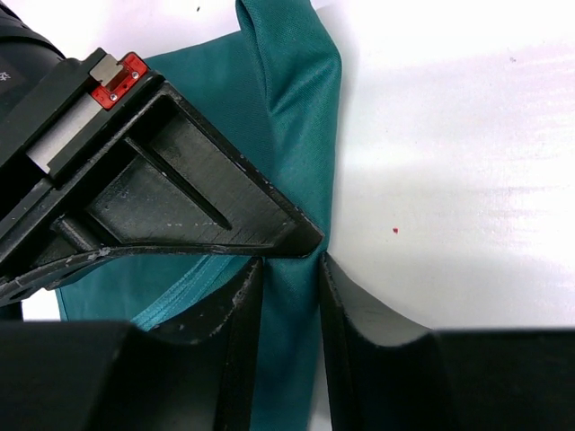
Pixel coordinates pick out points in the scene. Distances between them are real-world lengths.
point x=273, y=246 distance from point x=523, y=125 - 94 mm.
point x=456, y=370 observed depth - 32 mm.
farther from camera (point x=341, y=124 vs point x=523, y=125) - Point x=341, y=124.
